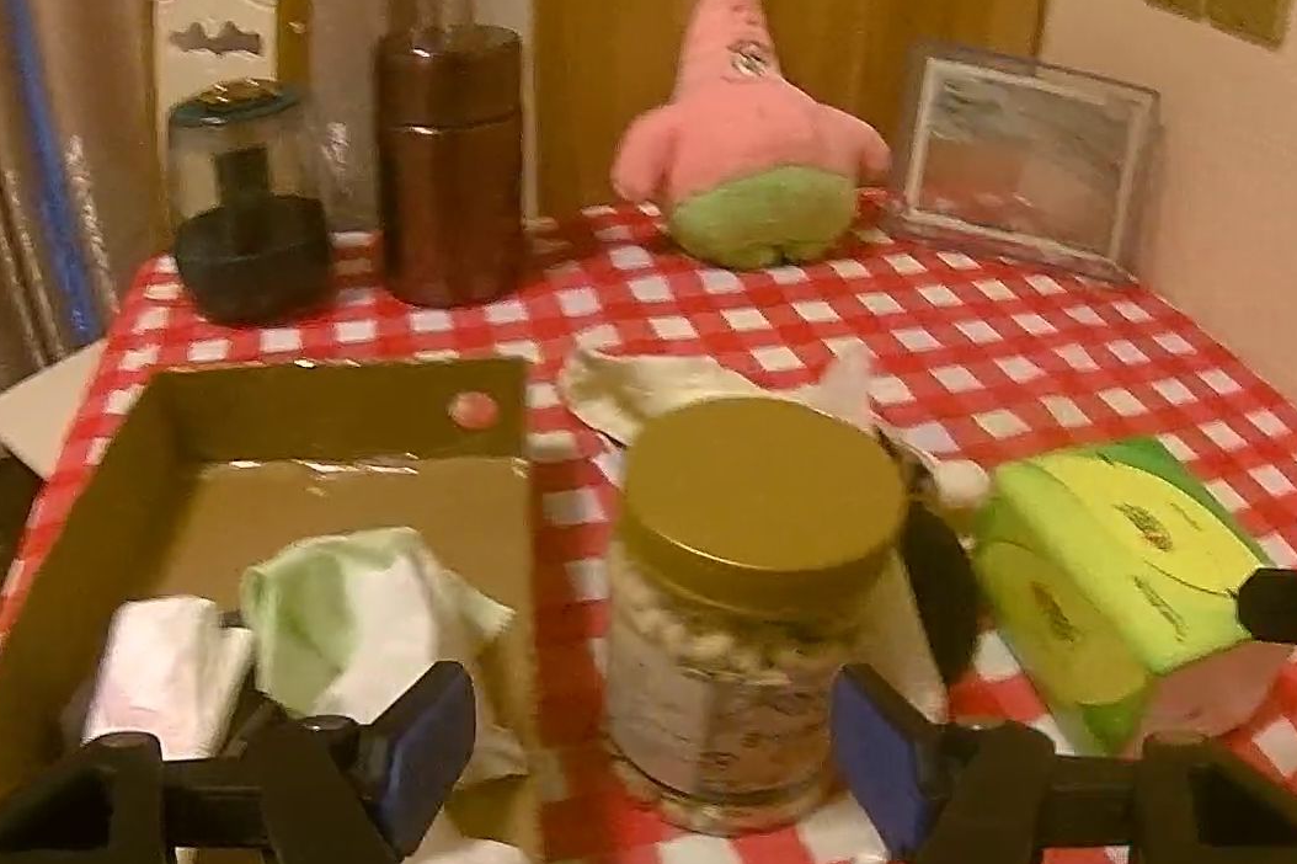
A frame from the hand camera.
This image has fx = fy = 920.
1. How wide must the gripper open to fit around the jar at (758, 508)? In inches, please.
3.2 in.
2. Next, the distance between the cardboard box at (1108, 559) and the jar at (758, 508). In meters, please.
0.157 m.
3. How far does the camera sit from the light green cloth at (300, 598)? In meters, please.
0.322 m.
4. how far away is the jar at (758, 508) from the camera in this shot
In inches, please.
10.8 in.
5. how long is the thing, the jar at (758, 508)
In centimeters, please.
16.0 cm.
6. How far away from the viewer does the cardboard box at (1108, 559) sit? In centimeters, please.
32.8 cm.
